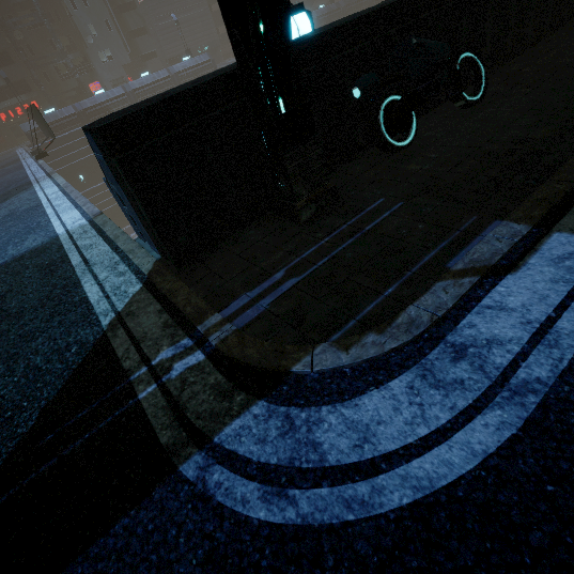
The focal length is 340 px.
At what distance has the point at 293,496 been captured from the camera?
7.12 ft

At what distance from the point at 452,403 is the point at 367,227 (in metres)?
2.53

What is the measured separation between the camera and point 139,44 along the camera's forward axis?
4878 centimetres

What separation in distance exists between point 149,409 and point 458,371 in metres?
2.56

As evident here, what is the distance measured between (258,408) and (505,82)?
8273mm

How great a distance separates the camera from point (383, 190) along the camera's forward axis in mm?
5015

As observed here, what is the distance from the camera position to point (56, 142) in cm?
3569

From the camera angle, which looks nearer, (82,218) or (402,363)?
(402,363)

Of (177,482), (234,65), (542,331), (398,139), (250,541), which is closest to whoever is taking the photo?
(250,541)

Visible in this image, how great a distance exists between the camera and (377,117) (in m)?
5.42

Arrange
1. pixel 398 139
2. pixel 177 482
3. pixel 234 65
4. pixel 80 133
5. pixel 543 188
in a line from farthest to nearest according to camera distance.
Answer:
1. pixel 80 133
2. pixel 398 139
3. pixel 234 65
4. pixel 543 188
5. pixel 177 482

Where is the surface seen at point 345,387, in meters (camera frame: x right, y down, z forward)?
(0.45, 0.79, 2.71)

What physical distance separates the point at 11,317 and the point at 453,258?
624 centimetres

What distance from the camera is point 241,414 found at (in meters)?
2.73

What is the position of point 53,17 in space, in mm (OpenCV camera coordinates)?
(-31413, -36249, 44212)

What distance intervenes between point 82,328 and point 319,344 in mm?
3218

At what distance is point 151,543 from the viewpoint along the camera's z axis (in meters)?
2.16

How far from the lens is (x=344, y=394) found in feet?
8.71

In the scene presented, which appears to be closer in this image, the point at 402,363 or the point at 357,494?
the point at 357,494

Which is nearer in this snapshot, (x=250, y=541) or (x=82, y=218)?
(x=250, y=541)

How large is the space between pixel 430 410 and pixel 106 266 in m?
5.32

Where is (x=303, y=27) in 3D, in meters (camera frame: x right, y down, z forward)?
(0.22, -3.70, 4.86)

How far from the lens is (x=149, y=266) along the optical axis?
5.15 metres
